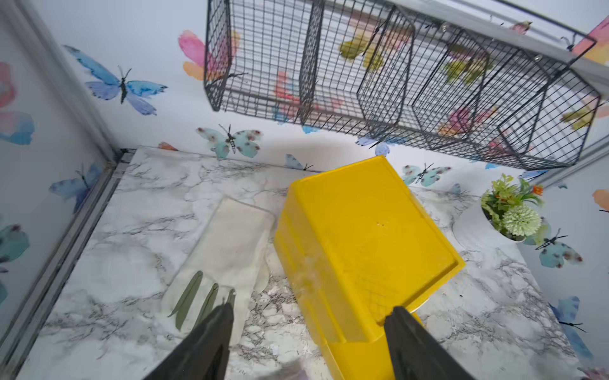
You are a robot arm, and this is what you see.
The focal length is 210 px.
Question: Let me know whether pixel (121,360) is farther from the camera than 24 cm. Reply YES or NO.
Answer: YES.

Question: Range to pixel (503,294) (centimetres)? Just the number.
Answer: 55.4

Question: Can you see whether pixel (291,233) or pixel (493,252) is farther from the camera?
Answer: pixel (493,252)

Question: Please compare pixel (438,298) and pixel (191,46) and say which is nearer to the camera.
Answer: pixel (191,46)

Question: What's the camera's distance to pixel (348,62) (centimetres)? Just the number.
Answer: 38.1

